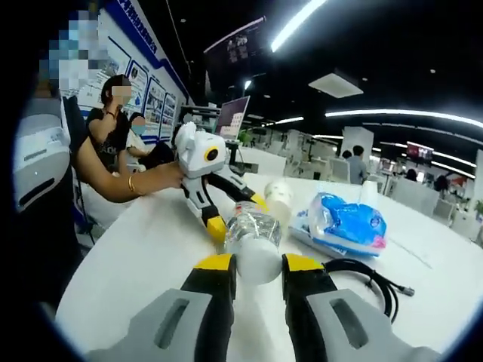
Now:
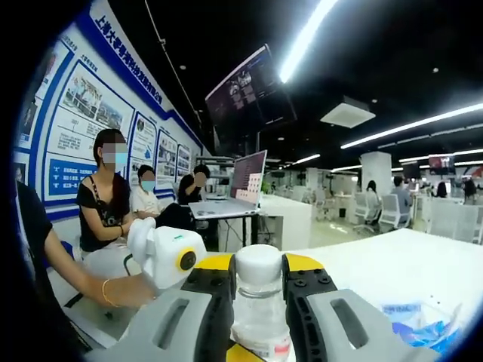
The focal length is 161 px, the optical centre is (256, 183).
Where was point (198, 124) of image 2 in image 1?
[187, 74]
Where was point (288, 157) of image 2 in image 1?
[271, 115]
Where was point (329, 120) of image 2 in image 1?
[317, 86]
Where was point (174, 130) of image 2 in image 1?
[164, 79]
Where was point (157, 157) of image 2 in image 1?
[145, 104]
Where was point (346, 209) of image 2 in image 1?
[320, 173]
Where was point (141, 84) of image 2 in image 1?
[140, 35]
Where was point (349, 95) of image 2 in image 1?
[339, 68]
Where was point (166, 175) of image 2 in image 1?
[152, 122]
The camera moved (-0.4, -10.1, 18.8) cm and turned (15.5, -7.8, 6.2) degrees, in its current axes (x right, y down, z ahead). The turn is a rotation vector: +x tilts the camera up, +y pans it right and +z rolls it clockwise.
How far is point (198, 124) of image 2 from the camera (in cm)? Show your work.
Match in image 1: (187, 74)
Lens distortion: too large to triangulate
Depth: about 408.4 cm
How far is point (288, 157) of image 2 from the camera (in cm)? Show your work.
Match in image 1: (271, 115)
Lens distortion: too large to triangulate
Depth: about 498.7 cm
